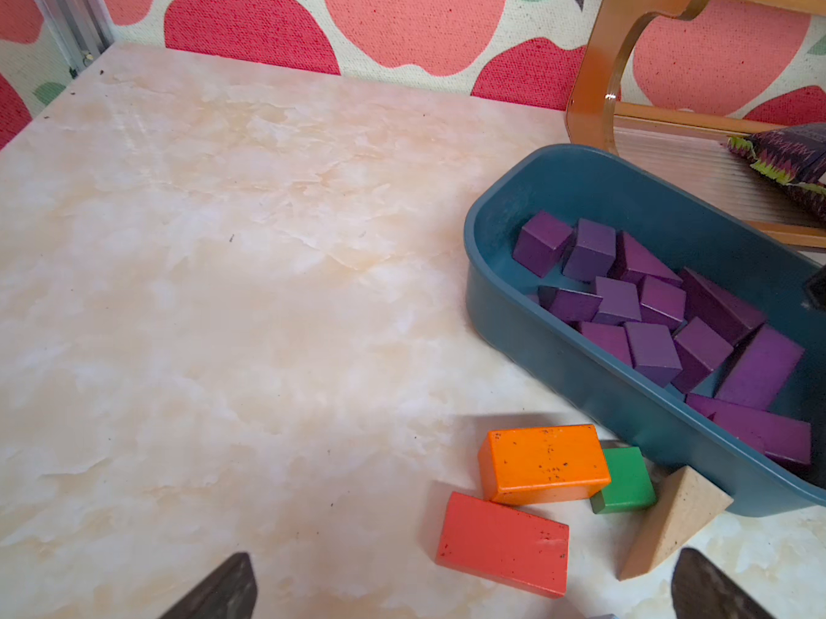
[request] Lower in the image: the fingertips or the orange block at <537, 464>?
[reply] In the image, the fingertips appear lower than the orange block at <537, 464>.
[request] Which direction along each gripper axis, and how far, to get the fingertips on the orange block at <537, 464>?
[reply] Go 3.8 cm to the right, 5.7 cm down and 9.1 cm forward.
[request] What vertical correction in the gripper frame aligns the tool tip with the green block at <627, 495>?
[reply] In the gripper's own frame, the vertical correction needed to align with the green block at <627, 495> is 7.7 cm down.
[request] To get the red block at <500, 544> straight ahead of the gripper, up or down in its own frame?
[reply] For pointing at the red block at <500, 544>, the required vertical shift in the gripper frame is down.
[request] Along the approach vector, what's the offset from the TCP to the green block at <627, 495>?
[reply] The green block at <627, 495> is 9.2 cm ahead.
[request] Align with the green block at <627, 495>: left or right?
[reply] Right, I think.
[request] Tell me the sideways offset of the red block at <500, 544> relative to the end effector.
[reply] 1.9 cm to the right.
